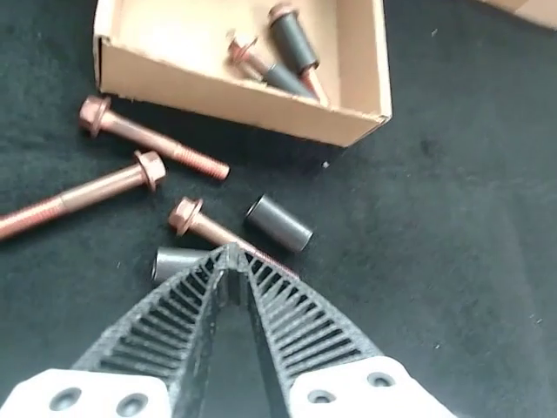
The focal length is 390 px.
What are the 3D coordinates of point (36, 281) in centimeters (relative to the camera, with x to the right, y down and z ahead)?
(-9.5, 3.1, 16.0)

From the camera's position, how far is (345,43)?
24.1cm

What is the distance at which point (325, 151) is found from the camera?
239 millimetres

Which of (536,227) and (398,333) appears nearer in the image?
(398,333)

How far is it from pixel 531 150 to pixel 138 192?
0.316 metres

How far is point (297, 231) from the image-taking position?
0.195 meters

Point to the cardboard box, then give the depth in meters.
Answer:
(236,97), 0.191 meters

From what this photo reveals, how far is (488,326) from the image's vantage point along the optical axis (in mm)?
254

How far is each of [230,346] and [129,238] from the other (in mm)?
68

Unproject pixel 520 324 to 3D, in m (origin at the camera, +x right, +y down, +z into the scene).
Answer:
(0.167, 0.081, 0.266)

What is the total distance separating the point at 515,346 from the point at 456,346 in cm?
5.3

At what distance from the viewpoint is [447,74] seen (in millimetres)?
311

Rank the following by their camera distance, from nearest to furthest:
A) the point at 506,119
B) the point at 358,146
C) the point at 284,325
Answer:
the point at 284,325 → the point at 358,146 → the point at 506,119

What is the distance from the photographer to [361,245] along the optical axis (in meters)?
0.231

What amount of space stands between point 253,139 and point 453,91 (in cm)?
18.2

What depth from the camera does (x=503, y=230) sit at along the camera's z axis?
0.286 metres

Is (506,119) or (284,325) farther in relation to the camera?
(506,119)

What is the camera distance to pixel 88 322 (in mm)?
164
